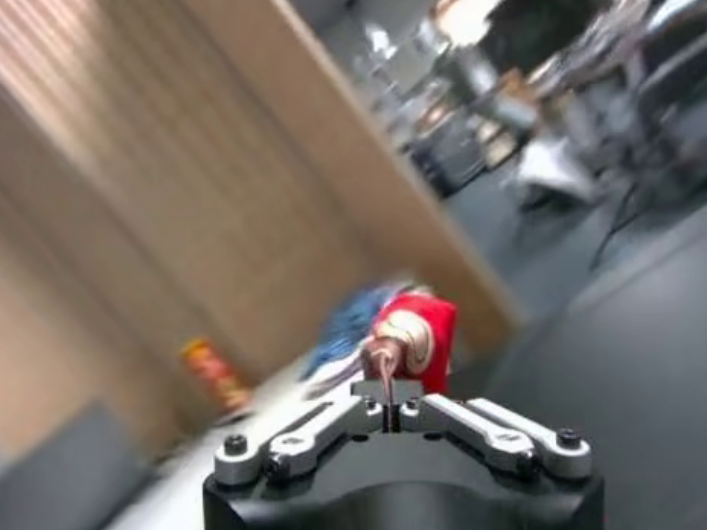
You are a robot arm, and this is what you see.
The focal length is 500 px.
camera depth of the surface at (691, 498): 0.31 meters
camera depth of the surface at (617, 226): 2.49 meters
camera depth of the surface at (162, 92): 1.30 meters
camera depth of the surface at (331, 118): 1.05 meters
